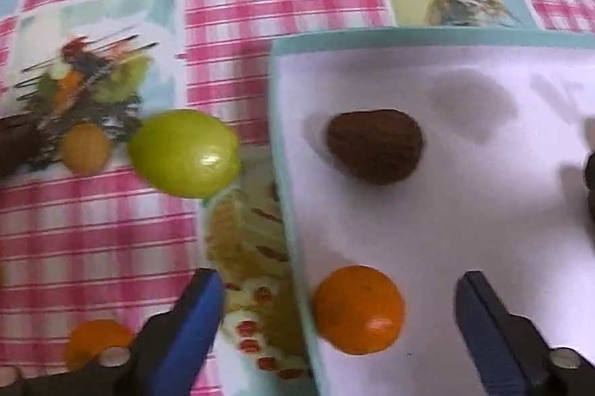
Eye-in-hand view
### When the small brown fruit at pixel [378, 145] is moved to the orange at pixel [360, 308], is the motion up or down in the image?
Down

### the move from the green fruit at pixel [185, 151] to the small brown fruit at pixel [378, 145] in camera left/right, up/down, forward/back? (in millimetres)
Right 80 mm, up 3 mm, forward 18 mm

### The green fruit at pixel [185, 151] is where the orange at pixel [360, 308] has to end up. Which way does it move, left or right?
Left

